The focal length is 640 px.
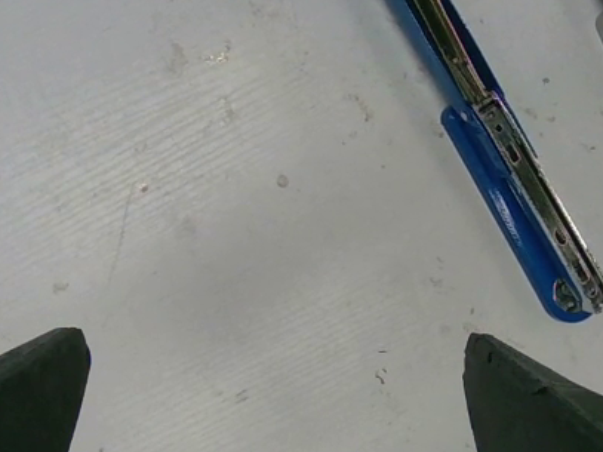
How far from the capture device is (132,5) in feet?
1.150

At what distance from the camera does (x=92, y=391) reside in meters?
0.359

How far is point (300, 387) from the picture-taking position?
0.375 m

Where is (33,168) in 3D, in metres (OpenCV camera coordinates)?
(-0.146, -0.031, 0.348)

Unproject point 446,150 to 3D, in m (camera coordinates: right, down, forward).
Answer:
(0.084, -0.043, 0.379)

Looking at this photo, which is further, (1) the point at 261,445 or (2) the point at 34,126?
(1) the point at 261,445

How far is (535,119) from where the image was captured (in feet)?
1.264

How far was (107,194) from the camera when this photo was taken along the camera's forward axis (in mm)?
354

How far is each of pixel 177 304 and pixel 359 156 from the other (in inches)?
5.28

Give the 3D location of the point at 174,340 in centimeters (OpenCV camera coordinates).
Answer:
(-7.3, 6.6, 36.4)

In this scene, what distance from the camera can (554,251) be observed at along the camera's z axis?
0.365m

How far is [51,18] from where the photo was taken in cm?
34.5

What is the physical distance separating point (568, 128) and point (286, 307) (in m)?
0.199

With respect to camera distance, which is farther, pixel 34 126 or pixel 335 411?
pixel 335 411

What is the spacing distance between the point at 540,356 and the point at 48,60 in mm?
334

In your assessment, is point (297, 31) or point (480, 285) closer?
point (297, 31)

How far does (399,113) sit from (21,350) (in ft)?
0.943

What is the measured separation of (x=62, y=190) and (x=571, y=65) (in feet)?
0.989

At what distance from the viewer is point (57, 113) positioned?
0.348 meters

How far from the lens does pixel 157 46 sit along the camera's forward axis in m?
0.354

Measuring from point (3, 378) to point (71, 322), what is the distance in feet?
0.862
